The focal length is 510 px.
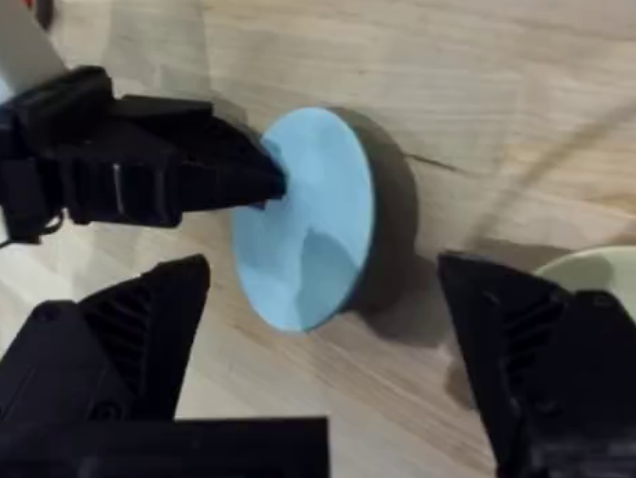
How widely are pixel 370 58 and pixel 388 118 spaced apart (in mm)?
31

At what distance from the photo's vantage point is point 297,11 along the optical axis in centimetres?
27.0

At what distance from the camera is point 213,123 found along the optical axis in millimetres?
287

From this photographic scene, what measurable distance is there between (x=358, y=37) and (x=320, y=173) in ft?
0.232

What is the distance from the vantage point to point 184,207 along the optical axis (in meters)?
0.244

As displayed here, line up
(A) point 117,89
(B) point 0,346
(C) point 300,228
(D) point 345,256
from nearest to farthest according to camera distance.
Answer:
(D) point 345,256 < (C) point 300,228 < (A) point 117,89 < (B) point 0,346

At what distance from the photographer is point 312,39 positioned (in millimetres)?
267

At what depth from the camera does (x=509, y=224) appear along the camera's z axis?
219 millimetres

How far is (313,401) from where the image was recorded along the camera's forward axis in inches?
11.63

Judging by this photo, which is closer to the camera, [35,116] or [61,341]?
[61,341]

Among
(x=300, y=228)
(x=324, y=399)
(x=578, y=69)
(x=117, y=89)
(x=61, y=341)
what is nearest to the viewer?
(x=61, y=341)

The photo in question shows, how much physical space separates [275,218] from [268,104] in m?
0.067

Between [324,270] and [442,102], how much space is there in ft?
0.313

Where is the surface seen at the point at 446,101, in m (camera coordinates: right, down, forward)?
(0.058, -0.063, 0.229)

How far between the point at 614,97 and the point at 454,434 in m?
0.165

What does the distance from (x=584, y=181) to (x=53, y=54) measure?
0.861ft

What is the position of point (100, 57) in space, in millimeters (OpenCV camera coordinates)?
(-163, -136, 377)

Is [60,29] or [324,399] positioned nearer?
[324,399]

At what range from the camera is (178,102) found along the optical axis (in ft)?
0.940

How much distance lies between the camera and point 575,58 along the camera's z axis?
0.197 meters

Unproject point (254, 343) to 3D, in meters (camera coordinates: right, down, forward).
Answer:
(-0.040, 0.065, 0.318)

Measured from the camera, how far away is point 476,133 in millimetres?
222

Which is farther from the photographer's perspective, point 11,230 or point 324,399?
point 324,399
